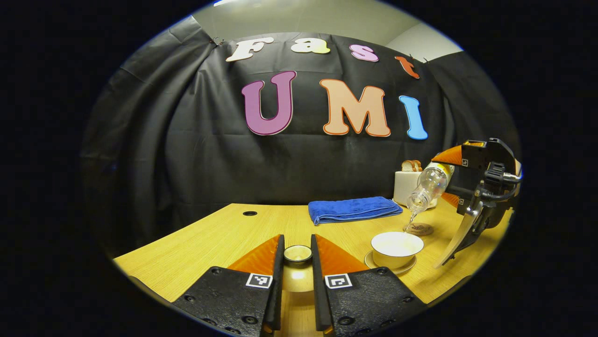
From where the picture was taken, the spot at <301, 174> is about 24.5 inches away.
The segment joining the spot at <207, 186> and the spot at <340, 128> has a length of 24.5 inches.
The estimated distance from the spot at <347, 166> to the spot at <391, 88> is 22.0 inches.
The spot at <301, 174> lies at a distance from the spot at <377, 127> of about 16.7 inches.
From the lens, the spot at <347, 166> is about 24.0 inches away.
